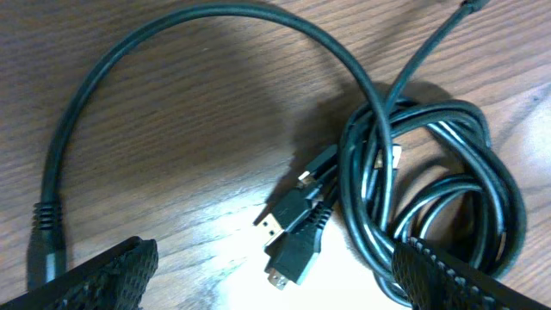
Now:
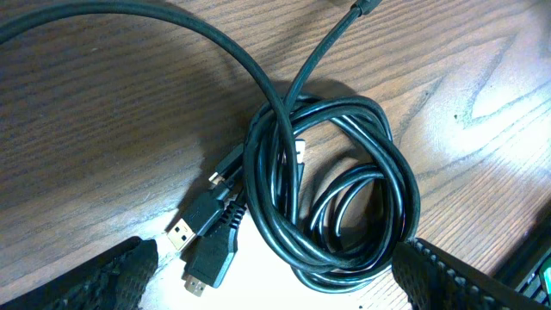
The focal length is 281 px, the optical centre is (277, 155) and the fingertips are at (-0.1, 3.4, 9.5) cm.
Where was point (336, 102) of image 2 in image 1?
[435, 106]
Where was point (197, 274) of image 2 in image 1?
[281, 269]
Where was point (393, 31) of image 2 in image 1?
[500, 28]
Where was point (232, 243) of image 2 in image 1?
[318, 243]
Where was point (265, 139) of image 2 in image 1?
[361, 141]
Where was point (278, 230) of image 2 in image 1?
[367, 234]
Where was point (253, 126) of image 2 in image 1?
[350, 127]
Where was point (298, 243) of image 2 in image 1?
[385, 250]
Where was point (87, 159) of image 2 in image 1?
[192, 151]
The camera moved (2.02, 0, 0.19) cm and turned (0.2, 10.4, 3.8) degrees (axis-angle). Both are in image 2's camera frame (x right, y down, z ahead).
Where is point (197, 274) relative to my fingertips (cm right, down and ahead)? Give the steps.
Match in image 1: (281, 269)
Lens distortion: small
Without the rotation = (281, 269) rotated by (-0.2, -10.4, -3.8) degrees = (237, 273)
Disparity in x = 237 − 197 = 40 px
Pixels from centre = 237 − 277 = -40 px
Depth = (focal length × move right − pixels from centre × move ahead) / disparity = (281 × 2.02 − (-40) × 0.19) / 40 = (567.62 − (-7.6)) / 40 = 575.22 / 40 = 14.4 cm
Right of the camera = (x − centre x) × depth / focal length = (197 − 277) × 14.4 / 281 = -4.1 cm
Down from the camera = (y − centre y) × depth / focal length = (274 − 155) × 14.4 / 281 = 6.1 cm
From the fingertips = (right, down, depth) − fingertips = (-4.1, 6.1, 14.4) − (-0.1, 3.4, 9.5) = (-4.0, 2.7, 4.9) cm
Between the fingers? no
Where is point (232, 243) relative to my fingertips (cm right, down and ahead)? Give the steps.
Match in image 1: (318, 243)
Lens distortion: small
Without the rotation = (318, 243) rotated by (-0.2, -10.4, -3.8) degrees = (272, 242)
Disparity in x = 272 − 232 = 40 px
Pixels from centre = 272 − 277 = -5 px
Depth = (focal length × move right − pixels from centre × move ahead) / disparity = (281 × 2.02 − (-5) × 0.19) / 40 = (567.62 − (-0.95)) / 40 = 568.57 / 40 = 14.2 cm
Right of the camera = (x − centre x) × depth / focal length = (232 − 277) × 14.2 / 281 = -2.3 cm
Down from the camera = (y − centre y) × depth / focal length = (243 − 155) × 14.2 / 281 = 4.4 cm
From the fingertips = (right, down, depth) − fingertips = (-2.3, 4.4, 14.2) − (-0.1, 3.4, 9.5) = (-2.2, 1.0, 4.7) cm
Between the fingers? no
